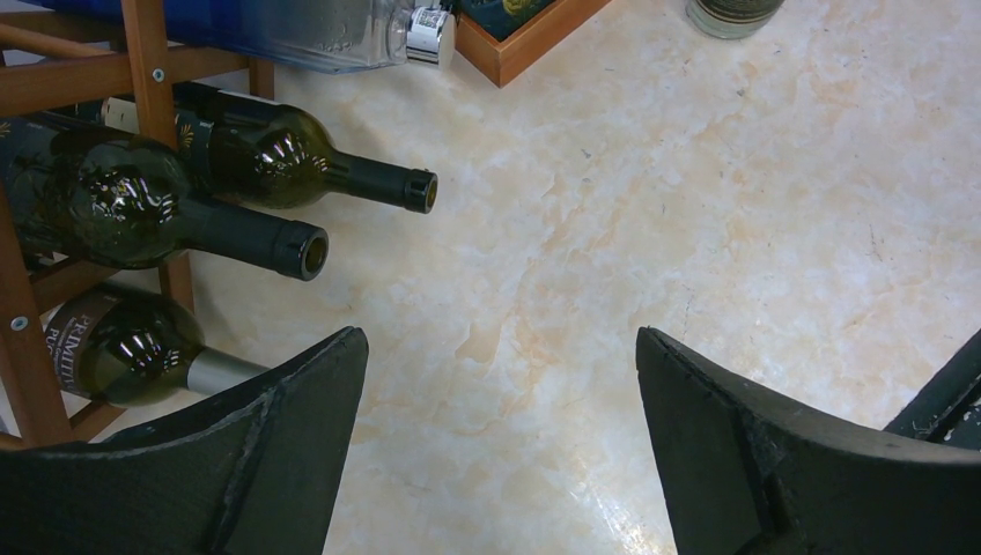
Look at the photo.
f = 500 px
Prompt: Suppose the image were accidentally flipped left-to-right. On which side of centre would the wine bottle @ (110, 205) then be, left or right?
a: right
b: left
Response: a

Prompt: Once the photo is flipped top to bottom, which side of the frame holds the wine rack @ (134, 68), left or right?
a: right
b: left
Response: b

